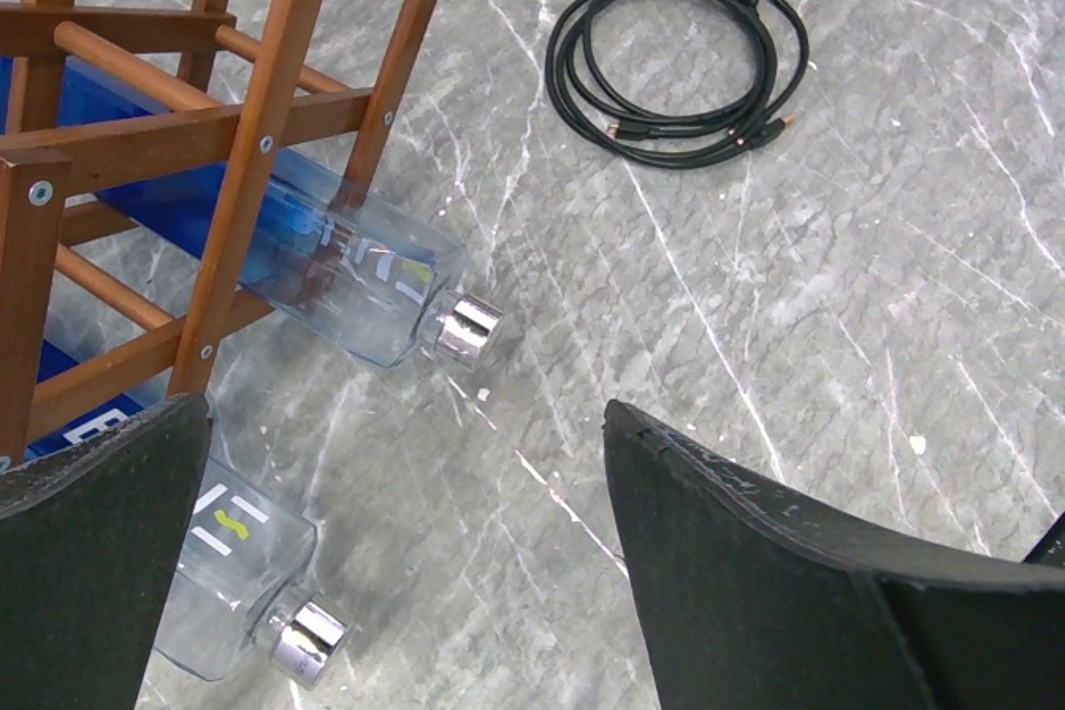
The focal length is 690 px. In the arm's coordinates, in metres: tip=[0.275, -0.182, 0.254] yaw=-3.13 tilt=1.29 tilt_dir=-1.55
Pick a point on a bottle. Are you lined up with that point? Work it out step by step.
Bottle: at (240, 607)
Where the gripper would land, going straight down: (437, 539)
Gap right in the picture ≈ -0.074 m
Gap up in the picture ≈ -0.038 m
Picture right, in the arm's axes = (cos(yaw), sin(yaw)) = (cos(-3.13), sin(-3.13)) = (-1.000, -0.012)
Picture up, in the arm's axes = (-sin(yaw), cos(yaw)) = (0.012, -1.000)
Move = gap right × picture right + gap up × picture up = -0.074 × (-1.000, -0.012) + (-0.038) × (0.012, -1.000) = (0.074, 0.039) m
New position = tip + move = (0.275, -0.182) + (0.074, 0.039) = (0.349, -0.143) m
Distance to move = √(0.074² + 0.039²) = 0.084 m
Lined up (within 0.02 m)? 0.084 ≥ 0.02, so no
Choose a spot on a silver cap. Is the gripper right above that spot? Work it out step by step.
Silver cap: at (474, 317)
Where the gripper would land, going straight down: (437, 539)
Gap right in the picture ≈ 0.020 m
Gap up in the picture ≈ 0.092 m
Picture right, in the arm's axes = (cos(yaw), sin(yaw)) = (cos(-3.13), sin(-3.13)) = (-1.000, -0.012)
Picture up, in the arm's axes = (-sin(yaw), cos(yaw)) = (0.012, -1.000)
Move = gap right × picture right + gap up × picture up = 0.020 × (-1.000, -0.012) + 0.092 × (0.012, -1.000) = (-0.019, -0.092) m
New position = tip + move = (0.275, -0.182) + (-0.019, -0.092) = (0.256, -0.274) m
Distance to move = √((-0.019)² + (-0.092)²) = 0.094 m
Lined up (within 0.02 m)? 0.094 ≥ 0.02, so no
